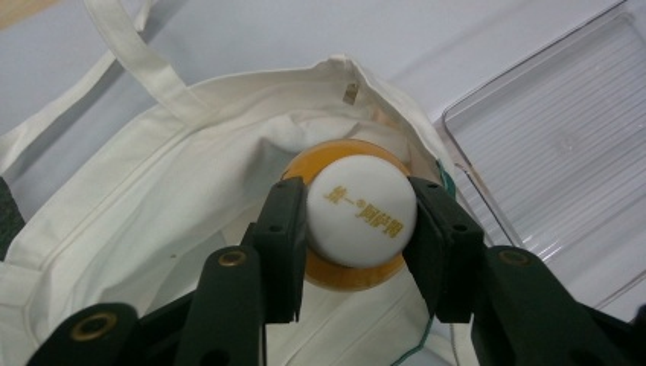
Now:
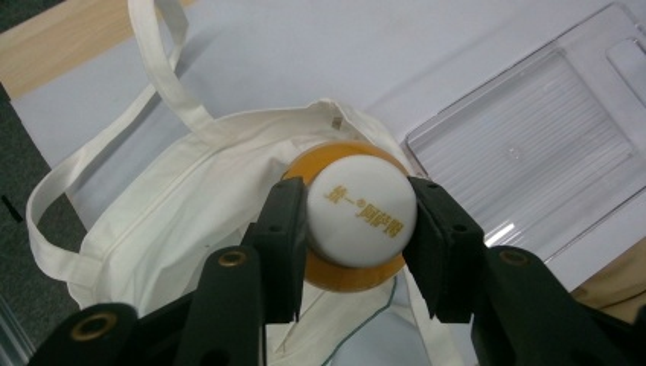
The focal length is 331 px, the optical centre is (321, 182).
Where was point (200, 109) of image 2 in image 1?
[168, 72]
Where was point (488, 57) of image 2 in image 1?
[535, 23]
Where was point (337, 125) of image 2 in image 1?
[351, 99]
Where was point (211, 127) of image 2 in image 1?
[183, 96]
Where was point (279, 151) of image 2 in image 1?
[273, 130]
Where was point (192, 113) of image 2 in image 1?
[157, 77]
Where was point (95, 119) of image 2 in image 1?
[42, 88]
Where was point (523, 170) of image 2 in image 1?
[577, 164]
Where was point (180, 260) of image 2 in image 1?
[134, 275]
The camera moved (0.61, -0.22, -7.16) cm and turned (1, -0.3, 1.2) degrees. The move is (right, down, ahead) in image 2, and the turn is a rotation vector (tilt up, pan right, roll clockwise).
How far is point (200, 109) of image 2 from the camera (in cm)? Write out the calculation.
Same point in image 1: (168, 72)
Lens distortion: small
With the camera's turn undone = (168, 72) rotated by (-1, 0.3, -1.2) degrees = (169, 82)
Disparity in x = 169 − 200 = -31 px
Pixels from centre = 169 − 321 = -152 px
Depth = (focal length × move right − pixels from centre × move ahead) ÷ disparity = (331 × 0.61 − (-152) × (-7.16)) ÷ (-31) = (201.91 − 1088.32) ÷ (-31) = -886.41 ÷ (-31) = 28.6 cm
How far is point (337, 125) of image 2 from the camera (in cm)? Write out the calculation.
Same point in image 1: (351, 99)
Lens distortion: small
With the camera's turn undone = (351, 99) rotated by (-1, 0.3, -1.2) degrees = (351, 104)
Disparity in y = 104 − 125 = -21 px
Pixels from centre = 104 − 182 = -78 px
Depth = (focal length × move down − pixels from centre × move ahead) ÷ disparity = (331 × (-0.22) − (-78) × (-7.16)) ÷ (-21) = (-72.82 − 558.48) ÷ (-21) = -631.3 ÷ (-21) = 30.1 cm
